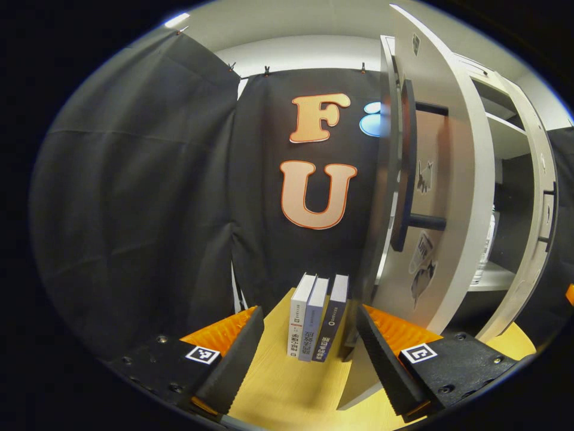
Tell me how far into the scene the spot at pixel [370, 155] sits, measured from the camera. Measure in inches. It's roughly 27.8 inches from the lens.
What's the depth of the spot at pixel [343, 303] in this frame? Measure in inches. The spot at pixel [343, 303] sits about 13.6 inches away.
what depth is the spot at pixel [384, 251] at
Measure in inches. The depth is 12.0 inches.
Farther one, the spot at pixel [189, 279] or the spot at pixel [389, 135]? The spot at pixel [189, 279] is farther.
